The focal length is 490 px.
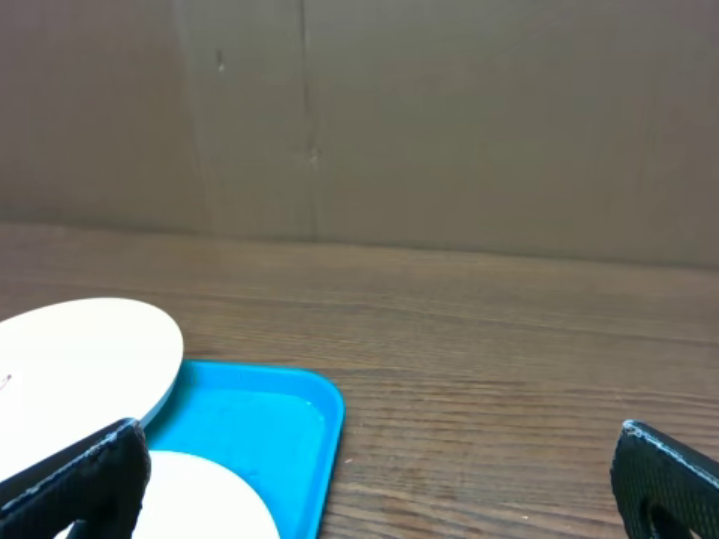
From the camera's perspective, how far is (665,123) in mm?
500

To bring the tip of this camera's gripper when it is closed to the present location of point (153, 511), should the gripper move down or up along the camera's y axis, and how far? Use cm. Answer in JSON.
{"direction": "down", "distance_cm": 10.5}

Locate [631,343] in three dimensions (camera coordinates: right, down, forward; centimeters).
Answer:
(24.7, 6.7, 43.1)

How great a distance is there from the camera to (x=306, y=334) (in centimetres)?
45.6

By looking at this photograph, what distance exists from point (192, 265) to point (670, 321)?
0.53 m

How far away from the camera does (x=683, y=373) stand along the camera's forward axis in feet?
1.29

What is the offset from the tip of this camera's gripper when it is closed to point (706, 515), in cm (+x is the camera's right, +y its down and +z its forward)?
(4.6, 0.1, -2.8)

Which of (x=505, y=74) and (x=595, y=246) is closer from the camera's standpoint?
(x=505, y=74)

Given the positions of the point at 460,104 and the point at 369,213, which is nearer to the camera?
the point at 460,104

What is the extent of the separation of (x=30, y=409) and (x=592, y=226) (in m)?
0.58

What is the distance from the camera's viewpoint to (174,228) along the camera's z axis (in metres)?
0.68

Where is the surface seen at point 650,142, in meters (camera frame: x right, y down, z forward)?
(0.316, -0.137, 0.512)

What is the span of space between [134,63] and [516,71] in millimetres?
442

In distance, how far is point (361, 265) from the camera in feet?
1.93

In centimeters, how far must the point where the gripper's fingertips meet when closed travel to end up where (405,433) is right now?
26.1

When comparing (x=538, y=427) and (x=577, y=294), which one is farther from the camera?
(x=577, y=294)

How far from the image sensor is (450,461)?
1.041 feet

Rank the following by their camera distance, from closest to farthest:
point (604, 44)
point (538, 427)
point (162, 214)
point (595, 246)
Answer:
point (538, 427) → point (604, 44) → point (595, 246) → point (162, 214)

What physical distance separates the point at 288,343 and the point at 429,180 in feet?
0.88

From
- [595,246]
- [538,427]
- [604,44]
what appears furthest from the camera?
[595,246]

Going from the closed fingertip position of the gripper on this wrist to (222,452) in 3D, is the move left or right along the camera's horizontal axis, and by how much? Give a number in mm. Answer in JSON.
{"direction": "left", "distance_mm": 94}

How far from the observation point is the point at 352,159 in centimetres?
58.8

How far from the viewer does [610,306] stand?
491 millimetres

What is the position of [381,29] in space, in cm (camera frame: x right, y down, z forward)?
(2.4, -25.7, 51.5)

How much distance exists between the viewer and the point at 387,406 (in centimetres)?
36.7

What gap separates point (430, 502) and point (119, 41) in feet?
1.95

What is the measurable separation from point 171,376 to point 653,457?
33.1 cm
